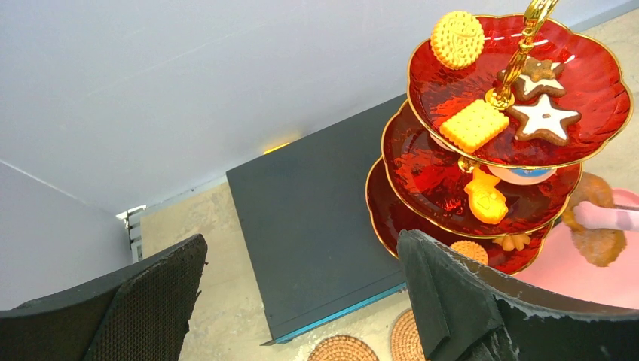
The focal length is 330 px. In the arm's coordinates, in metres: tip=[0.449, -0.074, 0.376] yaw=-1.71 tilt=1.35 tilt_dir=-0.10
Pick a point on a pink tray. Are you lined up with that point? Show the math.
Pink tray: at (560, 272)
Spot straight below the gripper: (363, 324)
Gap right in the picture: about 0.272 m
Gap up in the picture: about 0.058 m
Picture right, in the arm's axes = (cos(yaw), sin(yaw)) = (cos(-1.71), sin(-1.71)) = (-0.139, -0.990)
Picture up, in the arm's axes = (-sin(yaw), cos(yaw)) = (0.990, -0.139)
Move = gap right * picture right + gap up * picture up = 0.272 * (-0.139, -0.990) + 0.058 * (0.990, -0.139) = (0.020, -0.277) m
New position = tip + move = (0.449, -0.074) + (0.020, -0.277) = (0.469, -0.351) m
Distance to move = sqrt(0.020^2 + (-0.277)^2) = 0.278 m
Lined up (within 0.02 m)? 0.278 >= 0.02, so no
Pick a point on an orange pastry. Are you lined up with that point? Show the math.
Orange pastry: at (487, 199)
Spot straight below the gripper: (363, 324)
Gap right in the picture: about 0.143 m
Gap up in the picture: about 0.096 m
Picture right, in the arm's axes = (cos(yaw), sin(yaw)) = (cos(-1.71), sin(-1.71)) = (-0.139, -0.990)
Picture up, in the arm's axes = (-sin(yaw), cos(yaw)) = (0.990, -0.139)
Move = gap right * picture right + gap up * picture up = 0.143 * (-0.139, -0.990) + 0.096 * (0.990, -0.139) = (0.075, -0.155) m
New position = tip + move = (0.449, -0.074) + (0.075, -0.155) = (0.524, -0.229) m
Distance to move = sqrt(0.075^2 + (-0.155)^2) = 0.172 m
Lined up (within 0.02 m)? 0.172 >= 0.02, so no
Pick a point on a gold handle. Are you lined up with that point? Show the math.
Gold handle: at (499, 97)
Spot straight below the gripper: (363, 324)
Gap right in the picture: about 0.138 m
Gap up in the picture: about 0.138 m
Picture right, in the arm's axes = (cos(yaw), sin(yaw)) = (cos(-1.71), sin(-1.71)) = (-0.139, -0.990)
Picture up, in the arm's axes = (-sin(yaw), cos(yaw)) = (0.990, -0.139)
Move = gap right * picture right + gap up * picture up = 0.138 * (-0.139, -0.990) + 0.138 * (0.990, -0.139) = (0.117, -0.156) m
New position = tip + move = (0.449, -0.074) + (0.117, -0.156) = (0.566, -0.230) m
Distance to move = sqrt(0.117^2 + (-0.156)^2) = 0.195 m
Lined up (within 0.02 m)? 0.195 >= 0.02, so no
